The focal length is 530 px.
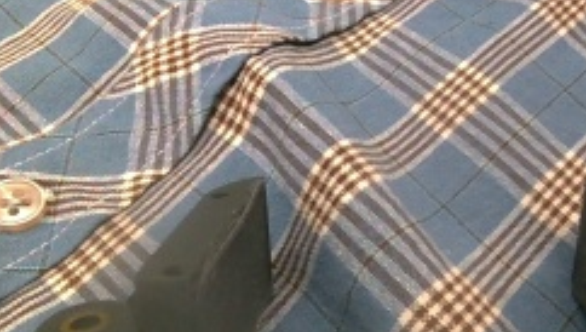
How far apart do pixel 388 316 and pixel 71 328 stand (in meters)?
0.058

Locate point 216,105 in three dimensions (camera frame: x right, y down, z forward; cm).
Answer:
(-1.8, -1.5, 13.6)

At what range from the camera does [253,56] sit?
0.139 metres

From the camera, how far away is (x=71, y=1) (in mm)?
169

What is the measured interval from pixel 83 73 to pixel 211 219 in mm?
87

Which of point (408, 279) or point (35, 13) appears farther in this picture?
point (35, 13)

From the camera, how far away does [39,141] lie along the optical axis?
0.460 feet

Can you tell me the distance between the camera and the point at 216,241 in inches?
3.02

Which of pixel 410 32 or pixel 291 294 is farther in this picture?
pixel 410 32

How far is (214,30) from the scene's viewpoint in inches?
5.77

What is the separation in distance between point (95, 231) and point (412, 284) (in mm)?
71

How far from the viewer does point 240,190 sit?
0.305 feet

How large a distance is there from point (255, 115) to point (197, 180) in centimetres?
2.1

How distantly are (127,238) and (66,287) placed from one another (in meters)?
0.015

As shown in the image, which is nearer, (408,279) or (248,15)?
(408,279)

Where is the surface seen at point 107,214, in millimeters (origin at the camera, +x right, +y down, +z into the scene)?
(-41, 11, 127)

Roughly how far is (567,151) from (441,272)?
0.149ft

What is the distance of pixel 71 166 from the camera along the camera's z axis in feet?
0.442

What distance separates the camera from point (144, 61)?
148 millimetres

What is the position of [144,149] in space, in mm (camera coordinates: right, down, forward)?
(-35, -4, 133)

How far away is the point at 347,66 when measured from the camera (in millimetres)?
140
